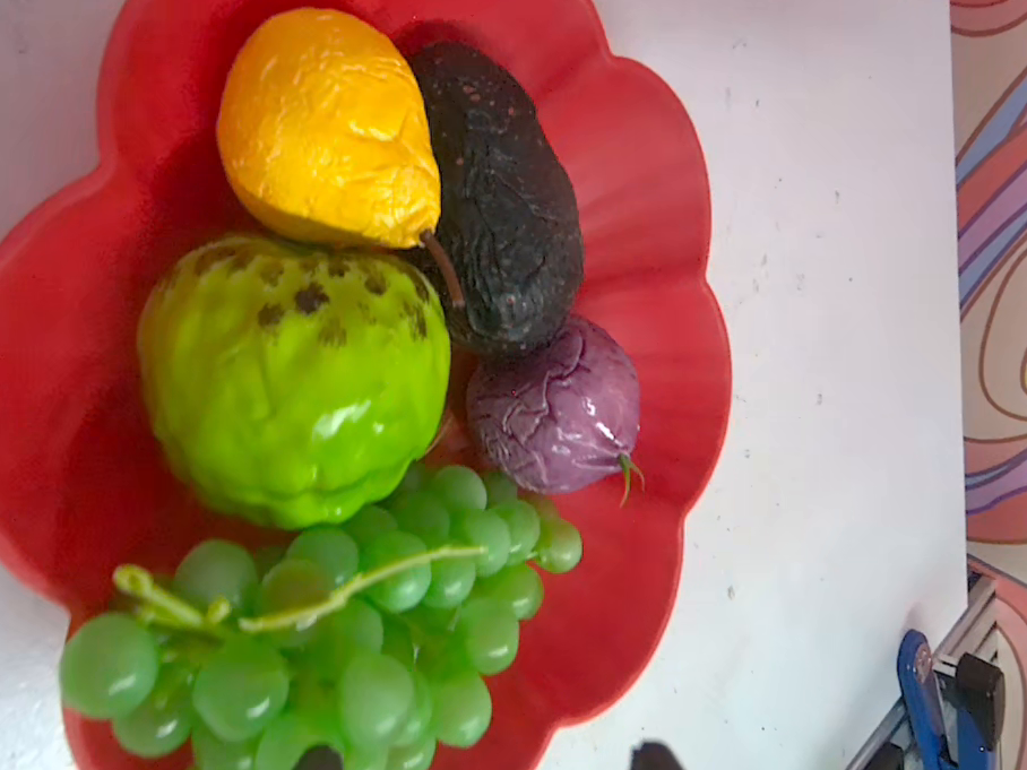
(1) Would pushing the purple ball to the right, as seen from the camera, move it toward the yellow fruit seen at column 333, row 172?
Solution: no
(2) If I drag the yellow fruit seen at column 333, row 172 straight toward the purple ball, which way does it move in the image, right or left?
Solution: right
(3) Sweeping your gaze up the frame from its lower edge, which would you notice first, the bumpy green fruit seen at column 294, row 342 or the yellow fruit seen at column 333, row 172?
Solution: the bumpy green fruit
(4) Would tapping the fruit bowl seen at column 76, row 498 from the left move it closer to the middle of the image?
Solution: yes
